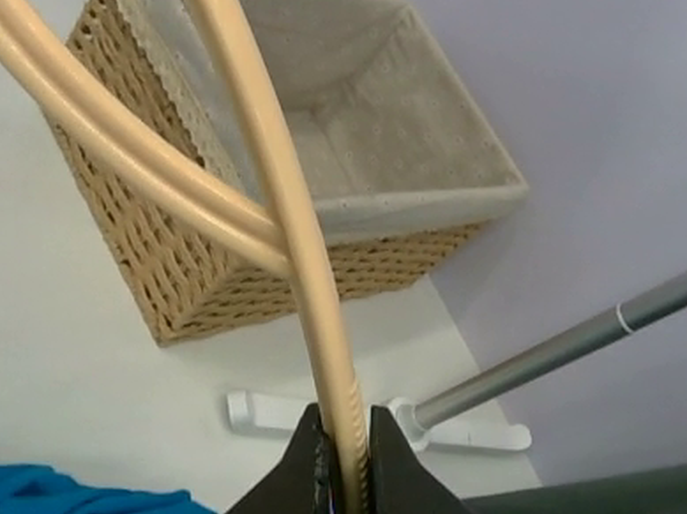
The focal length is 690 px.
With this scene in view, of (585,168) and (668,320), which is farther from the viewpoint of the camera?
(585,168)

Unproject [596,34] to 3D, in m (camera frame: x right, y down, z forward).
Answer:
(0.243, -0.212, 0.679)

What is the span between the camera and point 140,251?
531 millimetres

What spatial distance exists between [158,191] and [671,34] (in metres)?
0.65

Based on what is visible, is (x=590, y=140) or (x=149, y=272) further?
(x=590, y=140)

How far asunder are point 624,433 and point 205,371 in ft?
1.39

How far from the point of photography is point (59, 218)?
54.2 cm

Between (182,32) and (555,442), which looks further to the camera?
(555,442)

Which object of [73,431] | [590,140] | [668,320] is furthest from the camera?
[590,140]

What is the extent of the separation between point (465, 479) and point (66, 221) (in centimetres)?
43.1

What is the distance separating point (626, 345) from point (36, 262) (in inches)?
21.04

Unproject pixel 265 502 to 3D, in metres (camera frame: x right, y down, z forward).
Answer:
(-0.010, 0.032, 0.089)

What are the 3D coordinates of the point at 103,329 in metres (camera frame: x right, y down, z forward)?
(-0.177, 0.054, 0.510)

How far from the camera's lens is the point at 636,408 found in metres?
0.67

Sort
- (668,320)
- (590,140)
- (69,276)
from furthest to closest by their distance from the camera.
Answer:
(590,140) → (668,320) → (69,276)

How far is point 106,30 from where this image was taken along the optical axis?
52.7 centimetres

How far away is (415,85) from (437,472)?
0.40 meters

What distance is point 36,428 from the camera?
0.44 meters

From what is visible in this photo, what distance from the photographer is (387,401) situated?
2.151ft

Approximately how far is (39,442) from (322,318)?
0.39 meters

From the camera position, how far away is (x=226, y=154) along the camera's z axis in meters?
0.46

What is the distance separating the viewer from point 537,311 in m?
0.73

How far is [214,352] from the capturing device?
1.838 feet
